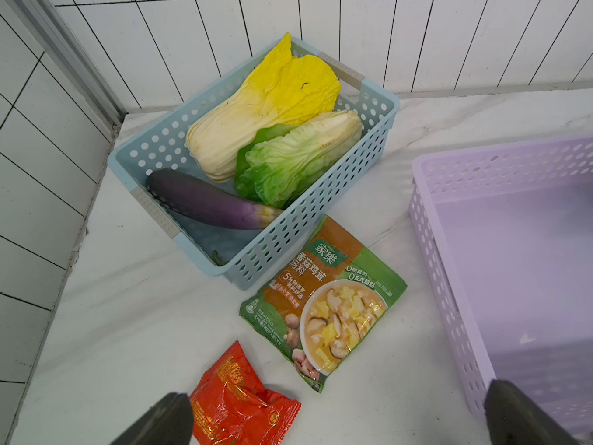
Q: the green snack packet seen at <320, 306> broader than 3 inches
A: yes
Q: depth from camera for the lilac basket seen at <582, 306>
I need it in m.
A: about 0.327 metres
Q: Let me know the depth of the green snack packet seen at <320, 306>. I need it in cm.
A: about 32.4 centimetres
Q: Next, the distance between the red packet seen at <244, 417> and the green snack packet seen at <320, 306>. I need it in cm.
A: about 12.2 centimetres
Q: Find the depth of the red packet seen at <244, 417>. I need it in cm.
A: about 27.3 centimetres
